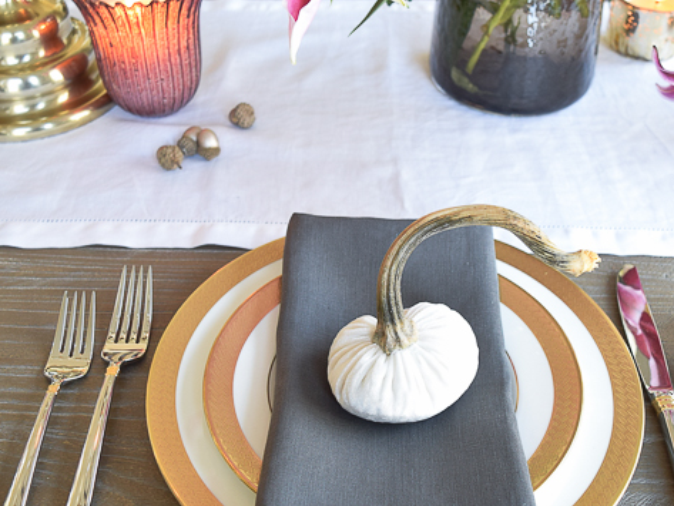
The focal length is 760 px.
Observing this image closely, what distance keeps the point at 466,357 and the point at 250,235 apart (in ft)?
0.85

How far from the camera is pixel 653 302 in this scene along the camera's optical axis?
0.53 metres

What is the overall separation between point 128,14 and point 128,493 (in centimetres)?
40

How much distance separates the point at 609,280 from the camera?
548 millimetres

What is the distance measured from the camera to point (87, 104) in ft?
2.46

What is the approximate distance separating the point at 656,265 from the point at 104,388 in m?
0.40

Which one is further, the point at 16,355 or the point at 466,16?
the point at 466,16

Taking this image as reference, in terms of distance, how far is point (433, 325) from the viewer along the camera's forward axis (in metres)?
0.42

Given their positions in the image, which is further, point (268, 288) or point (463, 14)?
point (463, 14)

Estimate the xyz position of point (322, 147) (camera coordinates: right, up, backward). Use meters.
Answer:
(-0.01, 0.10, -0.72)

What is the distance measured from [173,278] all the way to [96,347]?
8 centimetres

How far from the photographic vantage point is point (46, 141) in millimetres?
723

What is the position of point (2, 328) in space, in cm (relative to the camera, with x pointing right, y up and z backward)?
(-22, -5, -53)

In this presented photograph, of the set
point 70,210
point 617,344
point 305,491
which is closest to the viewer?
point 305,491

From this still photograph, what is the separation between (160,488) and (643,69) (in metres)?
0.66

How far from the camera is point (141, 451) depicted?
0.44 meters

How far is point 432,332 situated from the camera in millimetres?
414

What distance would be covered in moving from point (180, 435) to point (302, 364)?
3.1 inches

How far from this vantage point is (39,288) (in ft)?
1.85

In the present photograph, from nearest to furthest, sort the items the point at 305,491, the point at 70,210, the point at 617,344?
the point at 305,491 → the point at 617,344 → the point at 70,210

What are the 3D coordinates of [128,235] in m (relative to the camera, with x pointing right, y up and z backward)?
(-0.16, 0.01, -0.62)

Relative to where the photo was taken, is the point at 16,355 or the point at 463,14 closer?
the point at 16,355

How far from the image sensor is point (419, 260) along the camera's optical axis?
51 cm
